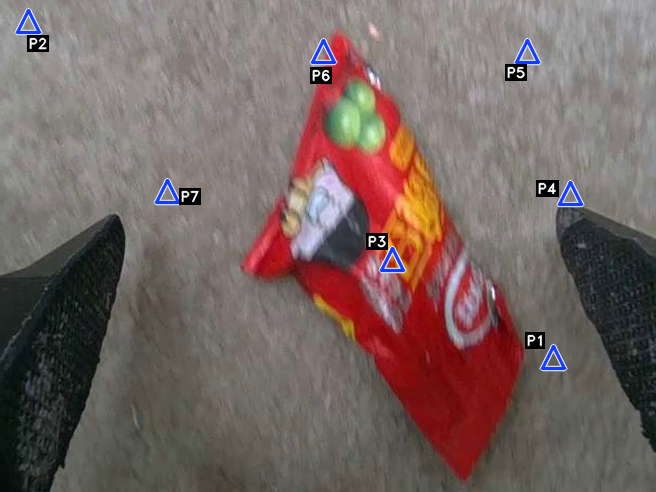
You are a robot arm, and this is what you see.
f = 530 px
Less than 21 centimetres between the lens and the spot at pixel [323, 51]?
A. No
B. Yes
B

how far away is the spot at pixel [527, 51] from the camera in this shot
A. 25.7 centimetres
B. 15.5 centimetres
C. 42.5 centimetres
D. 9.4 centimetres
B

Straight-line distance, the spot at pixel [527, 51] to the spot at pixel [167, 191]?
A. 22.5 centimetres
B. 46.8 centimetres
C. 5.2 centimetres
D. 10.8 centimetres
D

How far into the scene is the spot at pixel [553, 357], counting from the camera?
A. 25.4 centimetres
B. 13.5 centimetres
B

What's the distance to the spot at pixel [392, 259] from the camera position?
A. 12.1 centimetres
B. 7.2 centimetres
A

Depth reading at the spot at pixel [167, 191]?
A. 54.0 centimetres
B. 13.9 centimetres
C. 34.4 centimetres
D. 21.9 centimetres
B

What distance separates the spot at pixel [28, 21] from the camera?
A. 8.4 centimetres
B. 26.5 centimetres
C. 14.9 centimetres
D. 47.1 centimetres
C

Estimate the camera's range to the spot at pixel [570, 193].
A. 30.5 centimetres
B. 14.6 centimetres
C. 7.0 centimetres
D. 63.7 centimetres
B

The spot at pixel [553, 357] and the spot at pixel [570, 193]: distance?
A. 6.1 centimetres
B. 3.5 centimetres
B

